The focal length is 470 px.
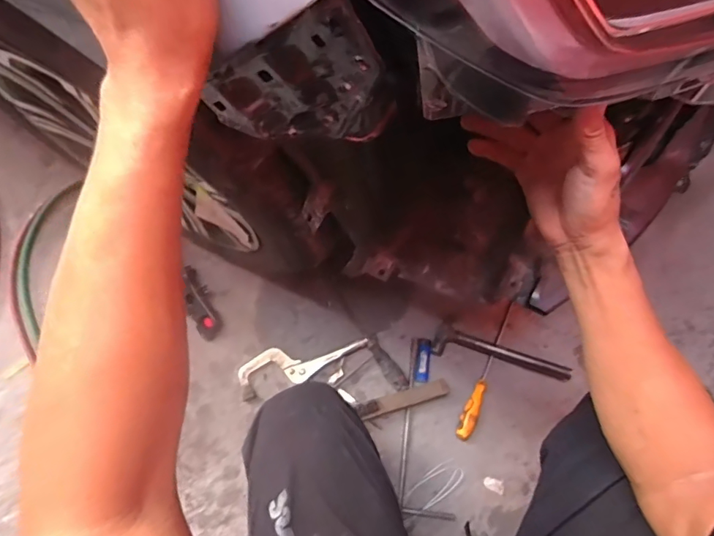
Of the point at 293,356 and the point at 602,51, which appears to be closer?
the point at 602,51

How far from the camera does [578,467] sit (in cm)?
50.5

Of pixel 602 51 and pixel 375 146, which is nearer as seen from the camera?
pixel 602 51

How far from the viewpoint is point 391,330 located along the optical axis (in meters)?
0.920

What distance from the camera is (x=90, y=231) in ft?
0.860

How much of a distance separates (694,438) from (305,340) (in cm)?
65.3

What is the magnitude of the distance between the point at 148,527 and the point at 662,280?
0.989m

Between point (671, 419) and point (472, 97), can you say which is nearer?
point (472, 97)

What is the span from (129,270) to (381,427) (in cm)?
66.6

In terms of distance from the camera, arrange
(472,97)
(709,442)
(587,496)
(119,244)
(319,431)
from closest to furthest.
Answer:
(119,244)
(472,97)
(709,442)
(587,496)
(319,431)

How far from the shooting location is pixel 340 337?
0.901 m

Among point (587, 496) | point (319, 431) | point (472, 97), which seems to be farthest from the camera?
point (319, 431)

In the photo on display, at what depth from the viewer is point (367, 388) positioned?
0.873m

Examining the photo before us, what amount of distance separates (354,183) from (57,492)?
1.340ft

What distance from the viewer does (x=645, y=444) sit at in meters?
0.391

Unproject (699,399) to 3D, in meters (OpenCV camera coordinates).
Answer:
(0.295, 0.113, 0.387)

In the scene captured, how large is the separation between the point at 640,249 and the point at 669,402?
63.7 cm

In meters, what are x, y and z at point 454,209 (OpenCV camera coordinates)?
(0.160, -0.095, 0.763)

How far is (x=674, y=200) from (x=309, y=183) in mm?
778

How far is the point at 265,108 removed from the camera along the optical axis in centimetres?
38.4

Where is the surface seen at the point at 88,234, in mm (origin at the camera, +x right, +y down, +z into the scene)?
(-142, -18, 262)

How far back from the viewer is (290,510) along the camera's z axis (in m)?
0.545

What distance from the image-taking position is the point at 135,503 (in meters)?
0.261
